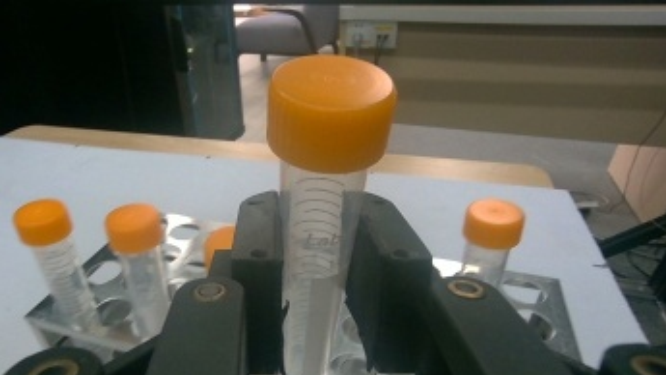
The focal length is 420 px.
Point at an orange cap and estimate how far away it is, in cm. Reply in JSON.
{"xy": [333, 93], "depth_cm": 5.7}
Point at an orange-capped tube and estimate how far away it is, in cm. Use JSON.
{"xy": [495, 217], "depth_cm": 15.7}
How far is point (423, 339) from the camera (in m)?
0.078
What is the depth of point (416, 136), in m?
2.207
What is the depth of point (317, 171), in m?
0.063
